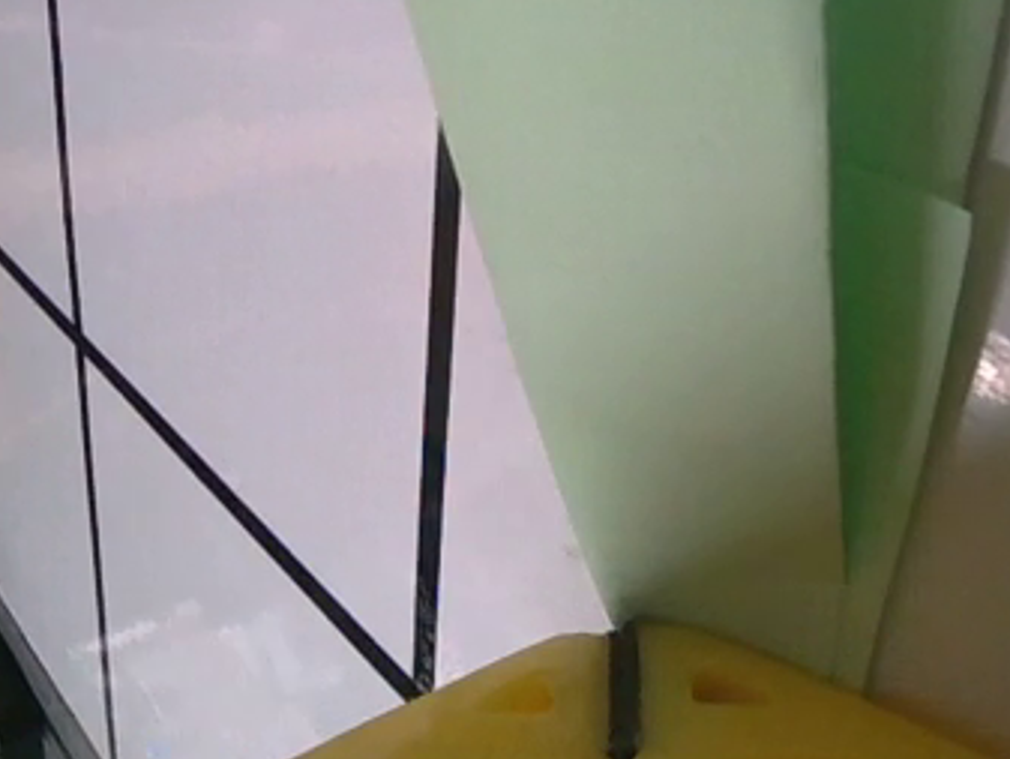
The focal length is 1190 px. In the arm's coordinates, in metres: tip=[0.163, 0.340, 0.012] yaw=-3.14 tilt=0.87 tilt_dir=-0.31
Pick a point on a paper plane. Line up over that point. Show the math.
Paper plane: pixel (633, 40)
Where the gripper would land: (669, 676)
Error right in the picture ≈ 0.003 m
Error up in the picture ≈ 0.051 m
Picture right, in the arm's axes = (cos(yaw), sin(yaw)) = (cos(-3.14), sin(-3.14)) = (-1.000, -0.002)
Picture up, in the arm's axes = (-sin(yaw), cos(yaw)) = (0.002, -1.000)
Move = error right * picture right + error up * picture up = 0.003 * (-1.000, -0.002) + 0.051 * (0.002, -1.000) = (-0.003, -0.051) m
Goal = tip + move = (0.163, 0.340) + (-0.003, -0.051) = (0.160, 0.289) m
Distance to move = sqrt((-0.003)^2 + (-0.051)^2) = 0.051 m
Lined up already (within 0.02 m)? 0.051 >= 0.02, so no
